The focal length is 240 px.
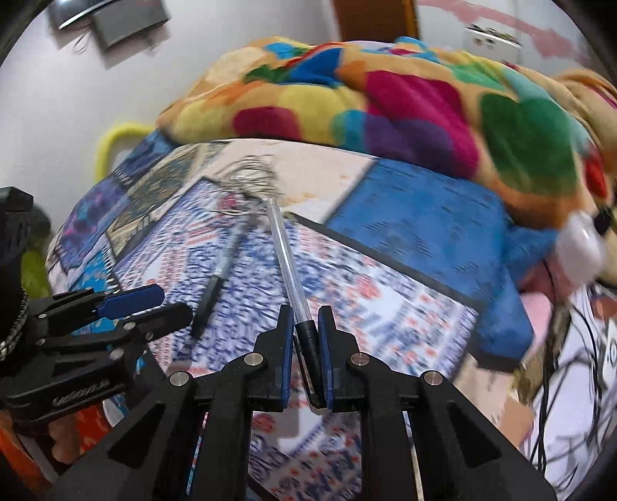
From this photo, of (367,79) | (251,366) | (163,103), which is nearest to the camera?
(251,366)

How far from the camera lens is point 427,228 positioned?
0.16m

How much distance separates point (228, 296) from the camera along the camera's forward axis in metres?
0.17

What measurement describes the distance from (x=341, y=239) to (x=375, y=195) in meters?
0.05

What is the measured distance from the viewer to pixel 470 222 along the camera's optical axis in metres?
0.15

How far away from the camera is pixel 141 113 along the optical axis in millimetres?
880

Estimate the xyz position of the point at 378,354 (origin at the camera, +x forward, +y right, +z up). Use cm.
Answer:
(12.3, 4.4, -5.7)

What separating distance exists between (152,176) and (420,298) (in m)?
0.46

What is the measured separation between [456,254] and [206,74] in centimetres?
73.3

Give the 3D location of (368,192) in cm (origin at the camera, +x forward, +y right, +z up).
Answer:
(19.5, 5.7, 5.4)

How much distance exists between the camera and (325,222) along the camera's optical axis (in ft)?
0.62

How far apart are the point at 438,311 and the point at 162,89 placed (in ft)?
4.93

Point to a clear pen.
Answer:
(286, 256)

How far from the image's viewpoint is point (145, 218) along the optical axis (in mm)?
275

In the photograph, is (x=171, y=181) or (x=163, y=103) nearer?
(x=171, y=181)

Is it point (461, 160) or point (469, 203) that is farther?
point (461, 160)

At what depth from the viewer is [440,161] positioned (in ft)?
0.69

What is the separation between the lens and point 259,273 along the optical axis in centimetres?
17.6
